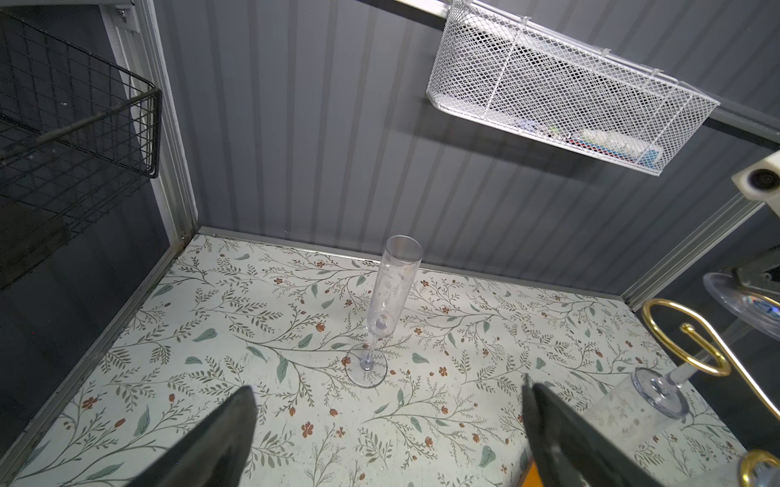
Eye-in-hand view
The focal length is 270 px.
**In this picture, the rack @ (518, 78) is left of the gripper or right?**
right

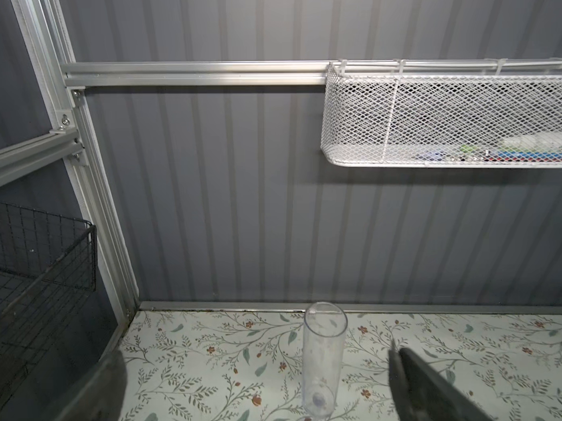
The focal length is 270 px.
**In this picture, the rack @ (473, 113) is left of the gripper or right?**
right

